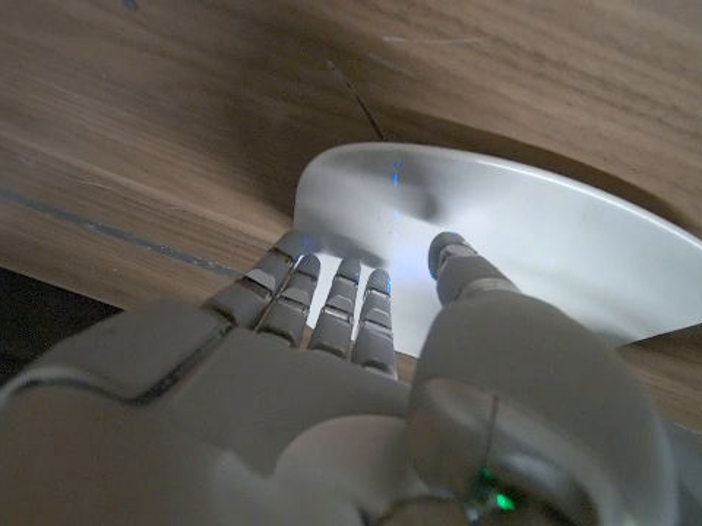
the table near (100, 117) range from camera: 18 cm
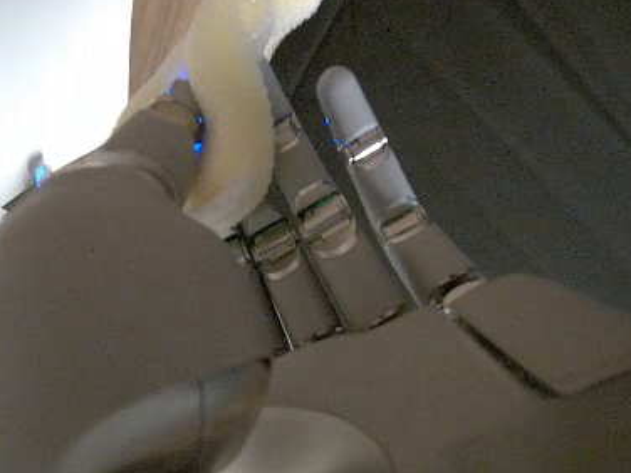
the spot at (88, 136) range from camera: 36 cm
